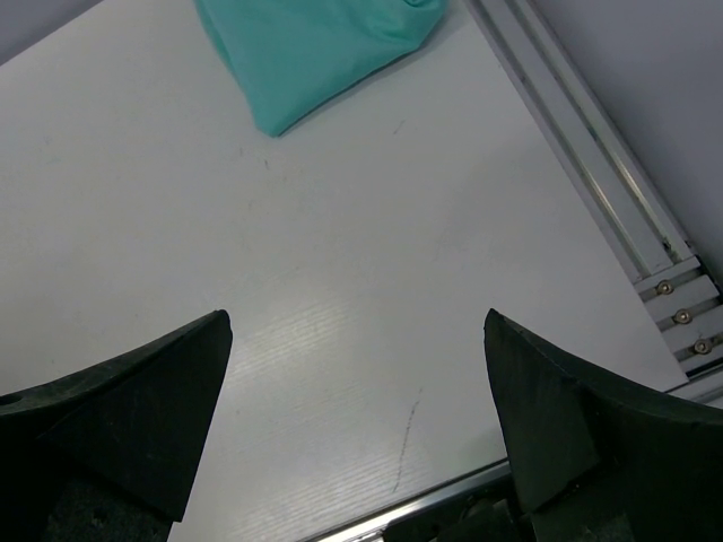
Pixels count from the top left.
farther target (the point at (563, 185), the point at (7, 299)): the point at (7, 299)
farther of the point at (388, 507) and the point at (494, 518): the point at (388, 507)
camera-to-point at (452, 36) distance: 18.2 in
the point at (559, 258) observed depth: 16.2 in
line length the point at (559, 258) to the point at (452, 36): 10.0 in
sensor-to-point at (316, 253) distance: 18.1 in
